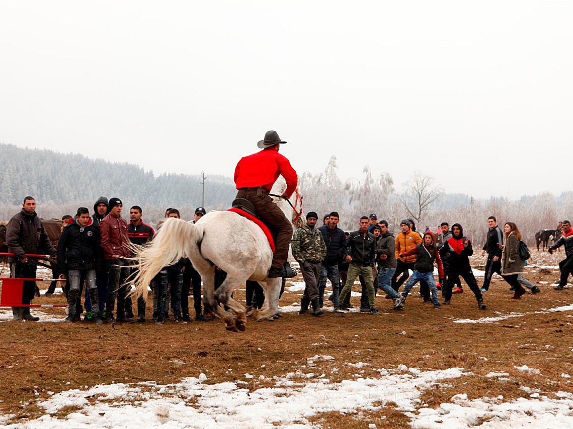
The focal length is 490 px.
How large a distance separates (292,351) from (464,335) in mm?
3192

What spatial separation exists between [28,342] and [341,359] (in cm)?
438

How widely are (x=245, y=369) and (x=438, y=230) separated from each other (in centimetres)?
1519

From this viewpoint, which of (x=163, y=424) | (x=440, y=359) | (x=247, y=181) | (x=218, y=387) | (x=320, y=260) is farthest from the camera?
(x=320, y=260)

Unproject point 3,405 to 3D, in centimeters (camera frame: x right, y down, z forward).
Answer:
(-226, 153, 384)

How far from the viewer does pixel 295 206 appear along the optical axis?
8.80 metres

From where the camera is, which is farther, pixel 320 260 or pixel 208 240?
pixel 320 260

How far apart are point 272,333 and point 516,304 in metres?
7.59

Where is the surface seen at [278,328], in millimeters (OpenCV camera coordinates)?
(-142, 2009, 8561)

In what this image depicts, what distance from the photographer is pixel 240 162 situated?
280 inches

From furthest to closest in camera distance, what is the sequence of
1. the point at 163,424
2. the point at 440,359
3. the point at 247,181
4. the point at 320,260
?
the point at 320,260 → the point at 247,181 → the point at 440,359 → the point at 163,424

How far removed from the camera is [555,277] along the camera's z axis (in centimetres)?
1955

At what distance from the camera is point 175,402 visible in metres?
4.02

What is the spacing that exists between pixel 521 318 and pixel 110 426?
29.5 feet

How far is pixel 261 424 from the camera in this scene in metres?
3.54

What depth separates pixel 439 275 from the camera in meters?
14.5

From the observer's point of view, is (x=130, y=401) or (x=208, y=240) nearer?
(x=130, y=401)

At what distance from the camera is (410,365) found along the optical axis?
17.7 feet

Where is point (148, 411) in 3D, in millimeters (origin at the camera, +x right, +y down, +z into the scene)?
(-1066, 1528, 3741)

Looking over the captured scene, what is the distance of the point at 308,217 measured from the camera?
10.8 metres

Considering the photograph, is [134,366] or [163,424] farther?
[134,366]

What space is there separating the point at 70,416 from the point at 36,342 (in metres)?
3.68

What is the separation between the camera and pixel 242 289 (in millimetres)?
16650
